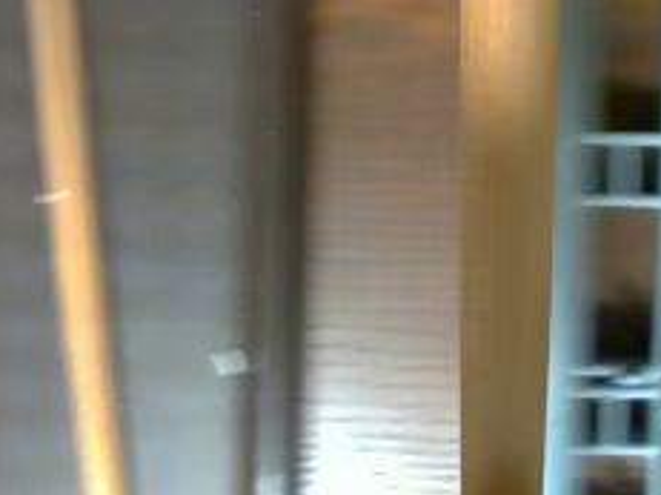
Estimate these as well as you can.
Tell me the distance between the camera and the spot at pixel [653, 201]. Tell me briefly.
About 23.1 centimeters from the camera.
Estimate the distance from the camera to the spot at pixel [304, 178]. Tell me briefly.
Roughly 25.8 centimeters from the viewpoint.
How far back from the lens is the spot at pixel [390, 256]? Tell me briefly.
25.8 centimeters, roughly.
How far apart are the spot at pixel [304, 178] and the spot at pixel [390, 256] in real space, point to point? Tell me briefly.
Roughly 3.1 centimeters in a straight line.
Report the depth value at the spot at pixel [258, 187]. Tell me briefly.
26.1 centimeters.
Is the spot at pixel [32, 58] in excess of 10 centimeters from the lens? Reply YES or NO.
YES
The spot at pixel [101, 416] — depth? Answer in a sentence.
It's 27.6 centimeters away.
